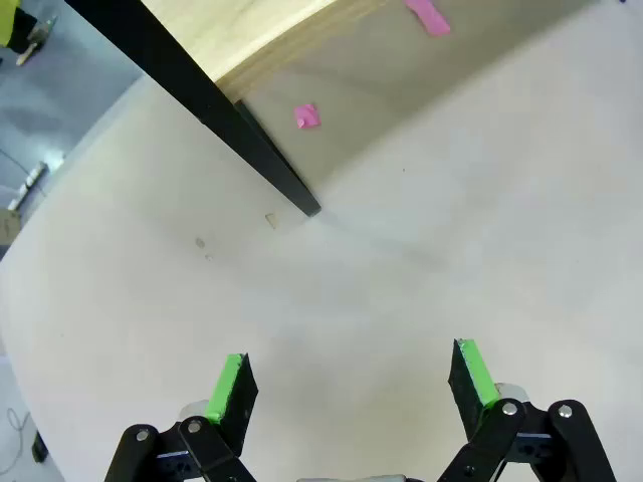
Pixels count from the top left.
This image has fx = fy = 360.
Operator: Who is nearer to the camera, pixel column 74, row 165 or pixel column 306, row 101?
Robot: Pixel column 306, row 101
Operator: what depth is pixel column 592, row 60 at
Round it. Spell it out.
Robot: Nine inches
Operator: Hey, which is nearer the camera, pixel column 499, row 106 or pixel column 54, row 68?
Robot: Pixel column 499, row 106
